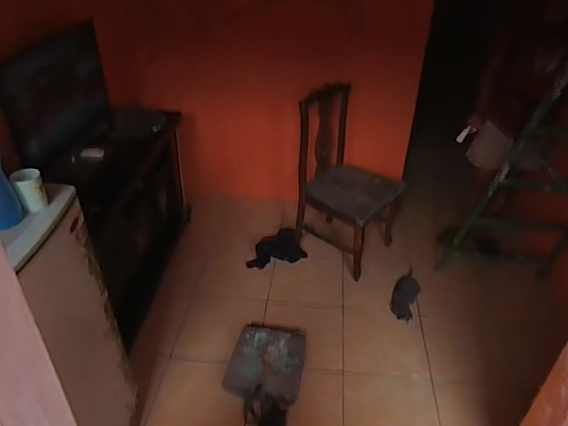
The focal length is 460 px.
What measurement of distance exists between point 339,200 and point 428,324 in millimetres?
772

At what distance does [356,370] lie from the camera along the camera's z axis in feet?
6.609

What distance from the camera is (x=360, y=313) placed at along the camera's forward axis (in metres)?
2.294

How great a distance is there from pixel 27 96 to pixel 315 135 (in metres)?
1.327

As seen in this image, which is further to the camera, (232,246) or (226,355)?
(232,246)

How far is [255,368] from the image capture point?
6.456ft

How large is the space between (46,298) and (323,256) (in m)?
1.640

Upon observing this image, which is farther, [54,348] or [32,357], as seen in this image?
[54,348]

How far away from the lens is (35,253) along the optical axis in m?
1.134

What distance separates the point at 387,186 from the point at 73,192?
1560 millimetres

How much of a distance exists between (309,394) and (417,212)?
1.312 m

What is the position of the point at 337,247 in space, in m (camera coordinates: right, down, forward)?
(0.318, 0.203, 2.671)

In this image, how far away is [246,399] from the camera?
1894mm

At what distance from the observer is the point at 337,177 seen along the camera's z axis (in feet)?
8.092

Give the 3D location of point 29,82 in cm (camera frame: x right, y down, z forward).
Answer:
(-95.5, -49.0, 175.0)

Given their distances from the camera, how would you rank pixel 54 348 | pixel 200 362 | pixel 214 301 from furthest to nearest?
pixel 214 301 > pixel 200 362 > pixel 54 348

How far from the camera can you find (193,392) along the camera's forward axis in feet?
6.268

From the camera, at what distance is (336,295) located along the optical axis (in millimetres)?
2399

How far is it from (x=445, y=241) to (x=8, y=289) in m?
2.586

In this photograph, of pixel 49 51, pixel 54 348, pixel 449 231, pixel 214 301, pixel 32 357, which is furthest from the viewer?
pixel 449 231

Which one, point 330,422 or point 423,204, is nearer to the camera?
point 330,422

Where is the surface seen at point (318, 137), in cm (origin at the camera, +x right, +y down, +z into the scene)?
(18.7, -40.5, 246.5)

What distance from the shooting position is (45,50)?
181.4cm
